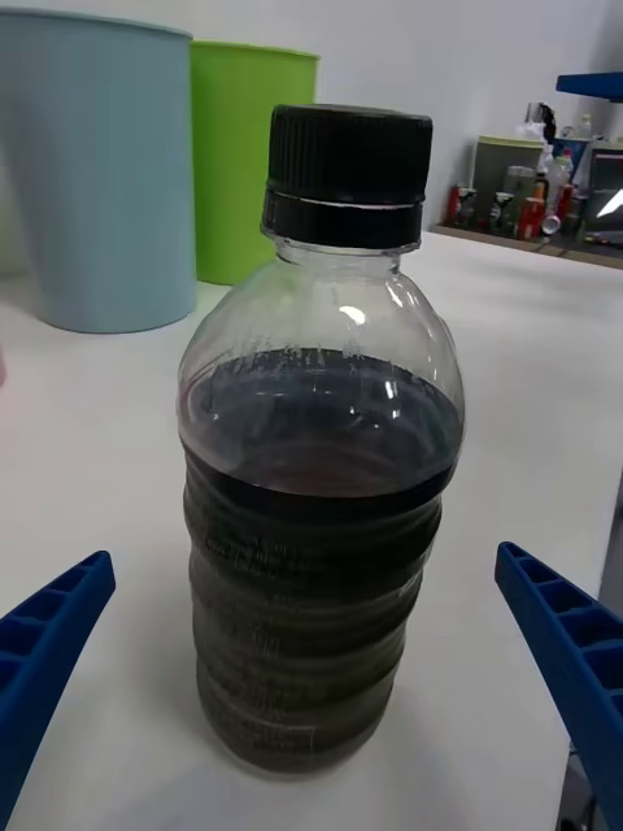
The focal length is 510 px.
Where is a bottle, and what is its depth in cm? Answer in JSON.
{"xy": [318, 431], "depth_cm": 9.7}
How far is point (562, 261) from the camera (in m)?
0.759
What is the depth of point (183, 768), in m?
0.162
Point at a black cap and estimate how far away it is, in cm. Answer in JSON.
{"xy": [344, 177], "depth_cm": 8.5}
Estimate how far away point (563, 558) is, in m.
0.248
